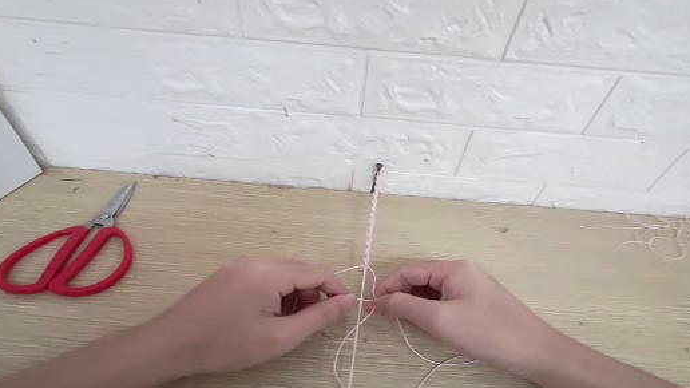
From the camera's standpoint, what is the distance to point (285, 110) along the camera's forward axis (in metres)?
0.376

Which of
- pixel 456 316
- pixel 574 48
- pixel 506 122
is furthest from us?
pixel 506 122

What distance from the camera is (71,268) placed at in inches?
13.44

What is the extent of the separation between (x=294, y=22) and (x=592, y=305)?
37.6 centimetres

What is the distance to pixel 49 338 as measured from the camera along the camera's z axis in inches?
11.76

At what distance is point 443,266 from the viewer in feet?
0.932

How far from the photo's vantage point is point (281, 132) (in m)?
0.398

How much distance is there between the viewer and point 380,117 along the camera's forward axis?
0.372 m

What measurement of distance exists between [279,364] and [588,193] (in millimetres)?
368

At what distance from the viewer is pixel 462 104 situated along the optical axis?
354 mm

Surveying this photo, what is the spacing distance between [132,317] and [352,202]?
0.230 metres

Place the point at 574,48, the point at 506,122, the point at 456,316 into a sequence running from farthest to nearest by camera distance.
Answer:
the point at 506,122, the point at 574,48, the point at 456,316

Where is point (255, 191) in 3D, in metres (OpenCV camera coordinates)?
(-0.094, -0.004, 0.450)

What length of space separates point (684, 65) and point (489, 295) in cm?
27.8

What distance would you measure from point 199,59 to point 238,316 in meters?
0.260

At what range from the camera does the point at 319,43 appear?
0.321 metres

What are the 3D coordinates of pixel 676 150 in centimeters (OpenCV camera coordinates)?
(30.8, -5.4, 37.7)

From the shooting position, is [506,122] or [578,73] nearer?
[578,73]

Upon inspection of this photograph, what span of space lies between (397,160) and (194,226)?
0.209 meters

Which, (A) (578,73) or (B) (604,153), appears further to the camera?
(B) (604,153)

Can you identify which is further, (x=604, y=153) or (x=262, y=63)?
(x=604, y=153)

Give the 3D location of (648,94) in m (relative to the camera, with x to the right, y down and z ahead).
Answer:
(0.249, -0.108, 0.334)

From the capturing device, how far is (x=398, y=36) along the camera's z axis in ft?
1.020
